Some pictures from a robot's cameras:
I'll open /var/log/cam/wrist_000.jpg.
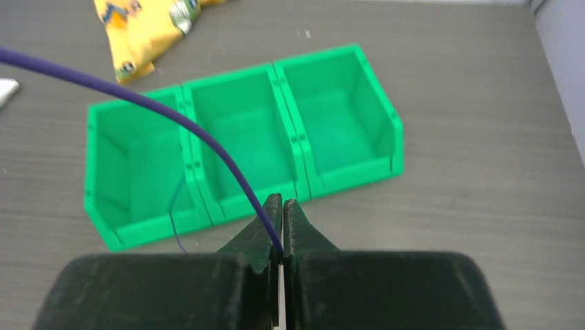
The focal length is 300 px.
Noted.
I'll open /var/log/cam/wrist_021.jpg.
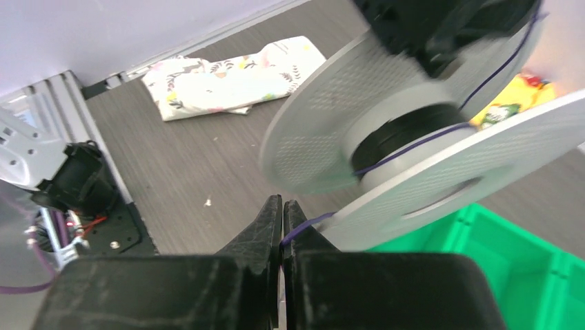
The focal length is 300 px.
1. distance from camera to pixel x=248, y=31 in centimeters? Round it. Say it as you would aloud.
sixty-six centimetres
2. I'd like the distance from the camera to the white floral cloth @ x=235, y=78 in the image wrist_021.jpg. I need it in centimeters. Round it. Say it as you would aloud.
fifty-six centimetres
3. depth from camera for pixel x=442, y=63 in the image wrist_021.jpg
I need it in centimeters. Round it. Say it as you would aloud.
ten centimetres
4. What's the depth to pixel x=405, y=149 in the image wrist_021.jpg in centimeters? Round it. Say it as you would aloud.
seventeen centimetres
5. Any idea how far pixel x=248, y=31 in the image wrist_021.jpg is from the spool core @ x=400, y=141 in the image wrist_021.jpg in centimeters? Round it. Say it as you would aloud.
fifty-nine centimetres
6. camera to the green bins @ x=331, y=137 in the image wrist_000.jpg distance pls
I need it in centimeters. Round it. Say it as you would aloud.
forty-three centimetres
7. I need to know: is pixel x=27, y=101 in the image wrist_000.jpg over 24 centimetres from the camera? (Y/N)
Y
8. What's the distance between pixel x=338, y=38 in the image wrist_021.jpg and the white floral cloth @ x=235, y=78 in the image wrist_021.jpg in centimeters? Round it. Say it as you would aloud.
twenty-six centimetres
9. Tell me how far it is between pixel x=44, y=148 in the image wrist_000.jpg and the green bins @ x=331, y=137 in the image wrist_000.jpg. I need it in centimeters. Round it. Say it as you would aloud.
forty-two centimetres
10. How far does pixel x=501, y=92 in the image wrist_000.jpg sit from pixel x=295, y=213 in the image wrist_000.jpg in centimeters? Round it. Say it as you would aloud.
forty-nine centimetres
